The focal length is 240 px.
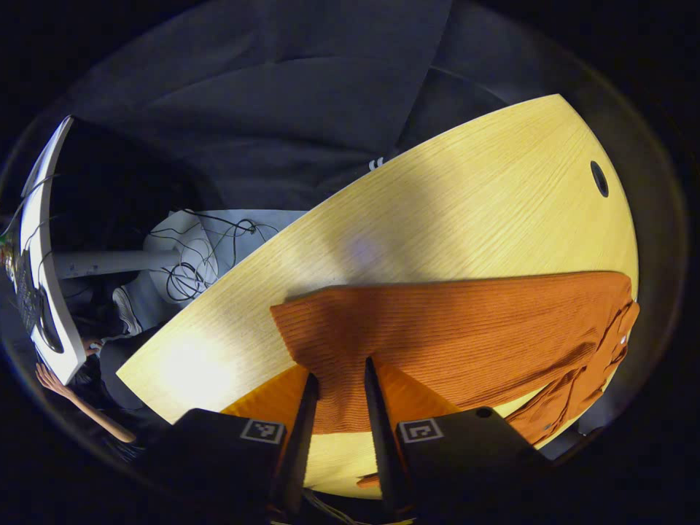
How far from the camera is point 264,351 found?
128 millimetres

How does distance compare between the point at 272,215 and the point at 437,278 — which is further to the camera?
the point at 272,215

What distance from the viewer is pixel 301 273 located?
127 mm

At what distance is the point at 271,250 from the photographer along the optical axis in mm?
125

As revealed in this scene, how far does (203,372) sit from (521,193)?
10.89 inches

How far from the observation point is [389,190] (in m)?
0.127

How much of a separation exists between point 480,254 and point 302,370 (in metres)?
0.136

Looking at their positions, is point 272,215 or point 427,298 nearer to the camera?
point 427,298

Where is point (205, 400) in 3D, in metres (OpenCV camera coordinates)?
(-0.115, 0.124, 0.128)

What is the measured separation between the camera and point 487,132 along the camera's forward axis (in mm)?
128

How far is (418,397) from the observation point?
3.38 inches

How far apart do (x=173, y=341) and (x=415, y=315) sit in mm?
168

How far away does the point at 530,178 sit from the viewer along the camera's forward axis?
0.432 ft

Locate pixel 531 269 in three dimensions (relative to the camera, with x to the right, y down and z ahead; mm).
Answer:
(135, 5, 136)

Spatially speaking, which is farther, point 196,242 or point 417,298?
point 196,242

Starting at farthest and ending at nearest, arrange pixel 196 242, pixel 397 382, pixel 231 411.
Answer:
pixel 196 242
pixel 397 382
pixel 231 411

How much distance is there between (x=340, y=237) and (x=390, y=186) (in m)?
0.045

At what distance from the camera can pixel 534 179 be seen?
132 mm

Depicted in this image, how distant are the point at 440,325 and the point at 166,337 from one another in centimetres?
19.0

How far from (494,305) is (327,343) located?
112mm

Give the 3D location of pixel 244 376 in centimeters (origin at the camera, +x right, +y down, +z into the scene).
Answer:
(-7.1, 8.7, 12.9)

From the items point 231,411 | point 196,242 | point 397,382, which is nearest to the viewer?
point 231,411

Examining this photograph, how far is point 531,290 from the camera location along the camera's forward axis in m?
0.136
